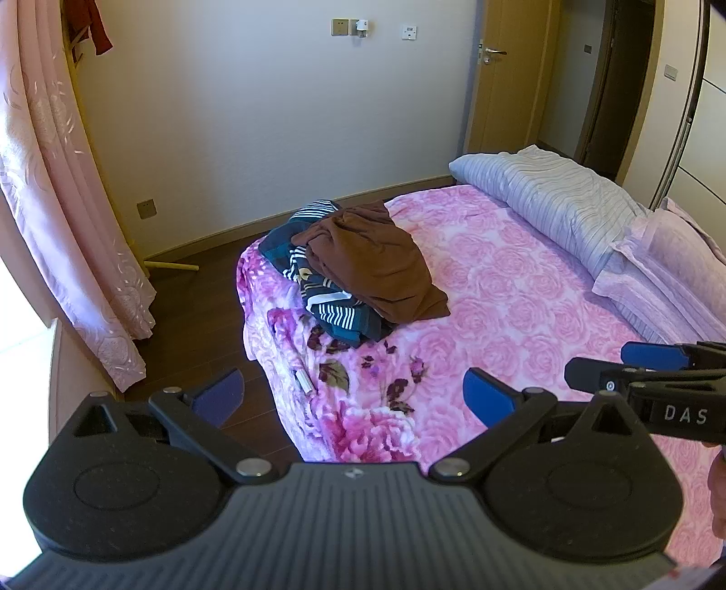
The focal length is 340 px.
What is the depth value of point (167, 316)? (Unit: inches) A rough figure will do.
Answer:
Close to 50 inches.
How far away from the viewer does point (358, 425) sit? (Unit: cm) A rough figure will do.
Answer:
I'd estimate 51 centimetres.
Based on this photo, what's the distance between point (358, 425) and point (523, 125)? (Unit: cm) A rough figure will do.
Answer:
Close to 264 centimetres.
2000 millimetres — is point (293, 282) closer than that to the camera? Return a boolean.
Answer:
True
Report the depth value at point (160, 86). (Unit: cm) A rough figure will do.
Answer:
I'd say 93 centimetres.
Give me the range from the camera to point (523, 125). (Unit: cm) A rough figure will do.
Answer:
Approximately 219 centimetres.
